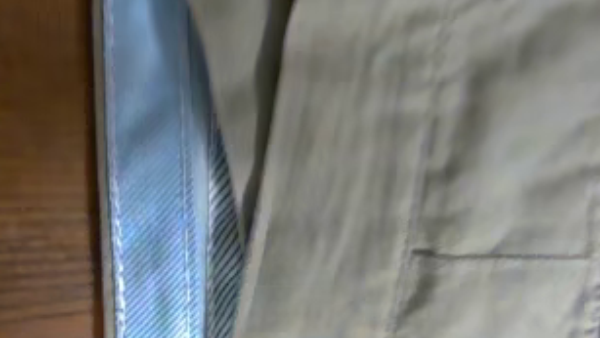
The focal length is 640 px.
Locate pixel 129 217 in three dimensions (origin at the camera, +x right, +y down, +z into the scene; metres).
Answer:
(-0.031, 0.009, 0.114)

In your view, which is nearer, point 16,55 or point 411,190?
point 16,55

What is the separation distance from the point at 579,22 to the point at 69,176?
13.1 cm

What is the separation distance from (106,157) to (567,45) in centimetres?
11.9

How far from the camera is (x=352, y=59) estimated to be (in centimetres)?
13.1

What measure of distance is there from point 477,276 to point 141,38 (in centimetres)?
9.9

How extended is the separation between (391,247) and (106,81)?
0.232 feet

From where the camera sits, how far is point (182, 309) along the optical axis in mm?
121

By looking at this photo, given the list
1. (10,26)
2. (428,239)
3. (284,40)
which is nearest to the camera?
(10,26)

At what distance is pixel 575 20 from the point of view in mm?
166

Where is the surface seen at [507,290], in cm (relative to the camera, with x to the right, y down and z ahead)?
(5.3, 3.1, 16.3)

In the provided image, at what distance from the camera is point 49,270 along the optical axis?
0.11m

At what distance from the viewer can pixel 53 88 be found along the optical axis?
10.8 cm

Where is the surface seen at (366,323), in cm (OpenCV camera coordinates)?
(1.5, 3.4, 14.0)

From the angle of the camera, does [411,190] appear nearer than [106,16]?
No

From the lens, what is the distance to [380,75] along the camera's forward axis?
5.32 inches

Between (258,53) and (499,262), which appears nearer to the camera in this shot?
(258,53)

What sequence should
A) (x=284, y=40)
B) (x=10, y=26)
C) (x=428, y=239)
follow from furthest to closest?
1. (x=428, y=239)
2. (x=284, y=40)
3. (x=10, y=26)

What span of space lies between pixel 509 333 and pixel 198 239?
9.1cm

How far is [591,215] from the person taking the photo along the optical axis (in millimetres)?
177

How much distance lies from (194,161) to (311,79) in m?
0.03

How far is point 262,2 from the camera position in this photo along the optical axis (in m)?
0.12

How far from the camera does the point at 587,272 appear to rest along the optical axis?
0.18 meters
